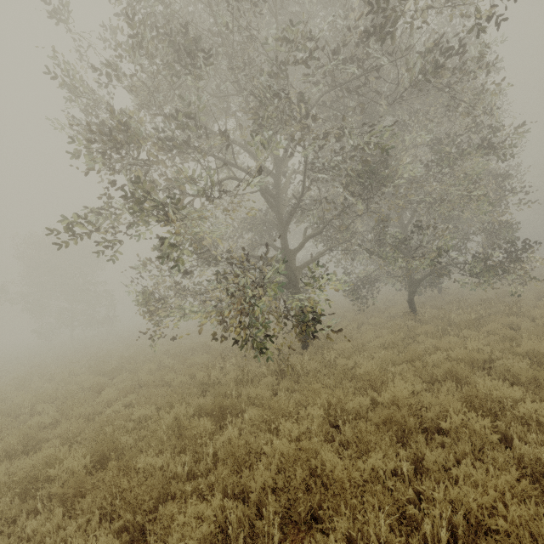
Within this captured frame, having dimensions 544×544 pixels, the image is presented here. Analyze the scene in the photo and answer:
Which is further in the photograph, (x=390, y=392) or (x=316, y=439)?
(x=390, y=392)

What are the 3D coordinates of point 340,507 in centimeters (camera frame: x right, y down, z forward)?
(79, 271, 313)

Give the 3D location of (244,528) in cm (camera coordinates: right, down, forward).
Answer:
(-34, 313, 332)

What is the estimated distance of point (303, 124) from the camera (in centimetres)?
727

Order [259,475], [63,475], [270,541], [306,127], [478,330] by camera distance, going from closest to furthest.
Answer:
[270,541] → [259,475] → [63,475] → [306,127] → [478,330]

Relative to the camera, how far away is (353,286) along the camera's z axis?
16.1m

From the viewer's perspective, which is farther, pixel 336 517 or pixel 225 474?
pixel 225 474

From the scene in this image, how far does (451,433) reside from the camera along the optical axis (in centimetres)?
396

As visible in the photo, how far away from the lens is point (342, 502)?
3.12 meters

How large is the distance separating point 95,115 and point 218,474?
1025 cm

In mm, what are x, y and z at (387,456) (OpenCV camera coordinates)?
(1667, 2664, 3938)

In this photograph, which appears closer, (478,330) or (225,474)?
(225,474)

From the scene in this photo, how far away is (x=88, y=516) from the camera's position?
11.7 feet

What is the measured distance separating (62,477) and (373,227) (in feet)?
38.3

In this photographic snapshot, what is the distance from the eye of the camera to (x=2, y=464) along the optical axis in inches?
199

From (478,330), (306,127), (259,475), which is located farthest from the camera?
(478,330)

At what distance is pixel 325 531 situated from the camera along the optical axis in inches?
118

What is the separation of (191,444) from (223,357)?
5.36 metres

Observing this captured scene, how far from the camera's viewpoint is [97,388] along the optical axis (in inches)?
363

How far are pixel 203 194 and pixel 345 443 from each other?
5.81 meters

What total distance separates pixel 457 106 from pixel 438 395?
7.16m

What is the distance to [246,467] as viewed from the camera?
172 inches

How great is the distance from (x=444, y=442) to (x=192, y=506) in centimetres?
371
